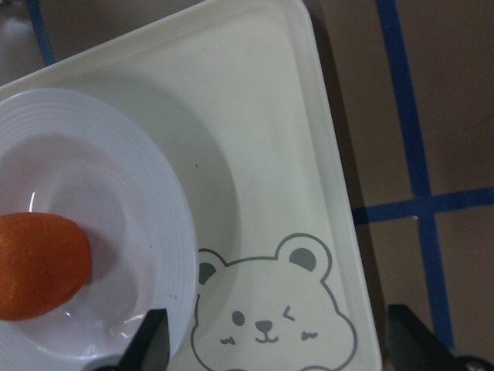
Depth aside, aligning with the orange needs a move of 0.145 meters left and 0.011 meters up.
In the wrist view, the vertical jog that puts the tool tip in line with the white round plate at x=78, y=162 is 0.066 meters up.
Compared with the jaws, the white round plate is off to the left.
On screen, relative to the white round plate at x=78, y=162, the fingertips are lower.
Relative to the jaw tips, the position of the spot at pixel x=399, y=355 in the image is lower.
